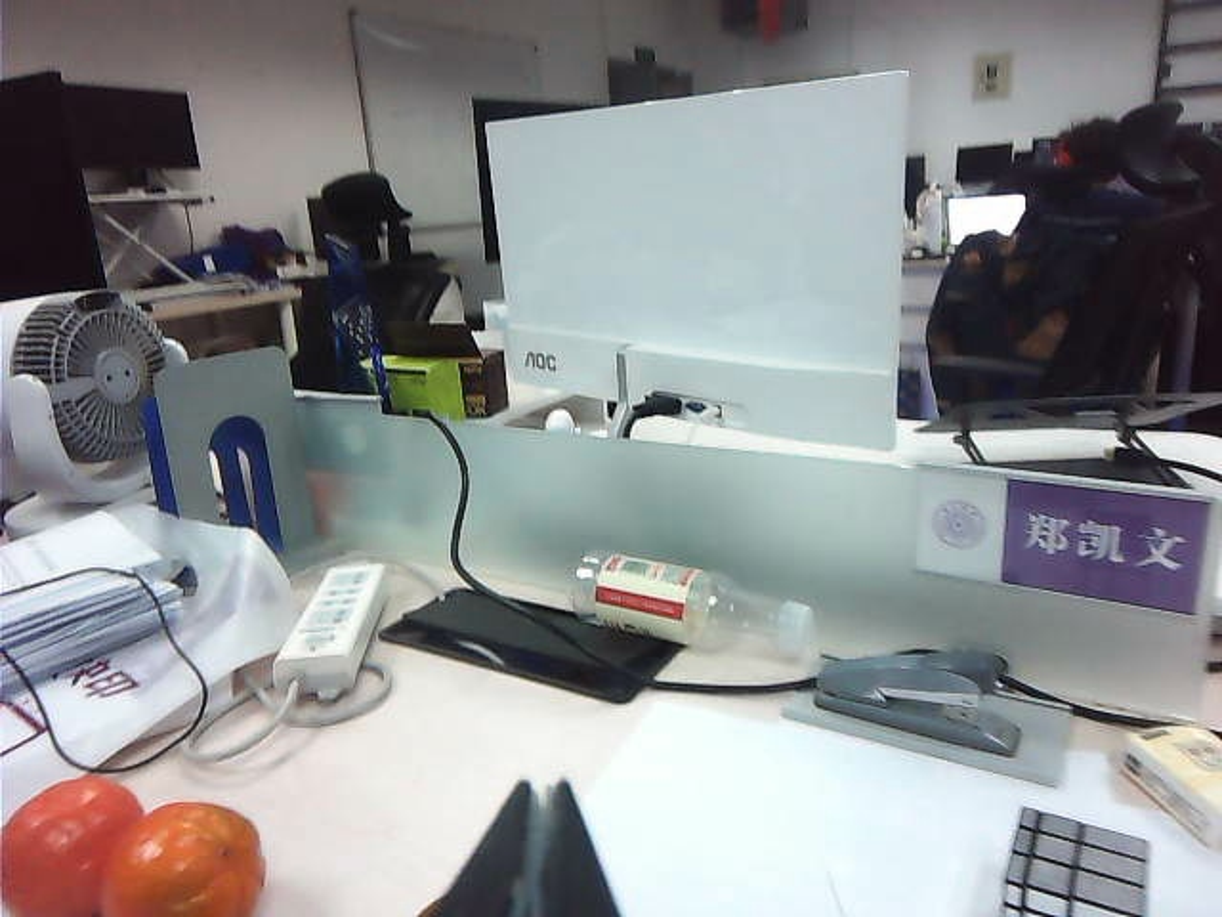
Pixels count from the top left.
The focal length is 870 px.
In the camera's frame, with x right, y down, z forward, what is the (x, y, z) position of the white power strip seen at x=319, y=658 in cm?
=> [-23.7, 15.8, 68.2]
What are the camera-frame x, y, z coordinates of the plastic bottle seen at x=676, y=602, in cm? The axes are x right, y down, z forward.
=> [4.5, 12.2, 71.9]
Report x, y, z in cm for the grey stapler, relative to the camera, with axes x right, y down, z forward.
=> [20.1, 16.4, 60.3]
